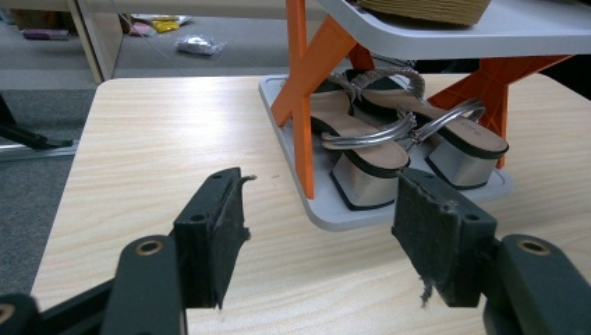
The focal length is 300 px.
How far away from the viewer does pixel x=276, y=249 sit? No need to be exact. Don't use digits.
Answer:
two hundred fifty-three millimetres
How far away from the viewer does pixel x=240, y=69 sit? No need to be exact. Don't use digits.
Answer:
one thousand eight hundred twenty-seven millimetres
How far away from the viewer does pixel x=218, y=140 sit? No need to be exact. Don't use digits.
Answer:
three hundred forty millimetres
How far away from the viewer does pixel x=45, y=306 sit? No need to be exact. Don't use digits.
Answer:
two hundred one millimetres
